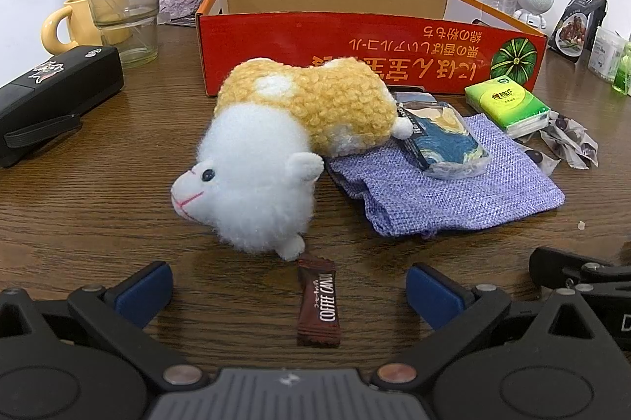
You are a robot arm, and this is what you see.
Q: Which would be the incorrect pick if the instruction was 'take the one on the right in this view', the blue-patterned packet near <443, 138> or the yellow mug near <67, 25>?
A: The yellow mug.
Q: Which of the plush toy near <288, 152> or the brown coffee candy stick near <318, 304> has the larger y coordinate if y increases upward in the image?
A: The plush toy.
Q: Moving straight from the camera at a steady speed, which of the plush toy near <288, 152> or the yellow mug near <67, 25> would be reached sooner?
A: The plush toy.
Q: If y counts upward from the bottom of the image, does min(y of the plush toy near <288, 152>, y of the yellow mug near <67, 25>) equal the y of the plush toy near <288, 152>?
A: Yes.
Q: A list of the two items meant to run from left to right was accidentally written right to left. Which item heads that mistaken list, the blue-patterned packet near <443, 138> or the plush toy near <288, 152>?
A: The blue-patterned packet.
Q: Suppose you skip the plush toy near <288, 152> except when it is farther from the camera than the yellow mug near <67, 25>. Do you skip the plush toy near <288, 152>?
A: Yes.
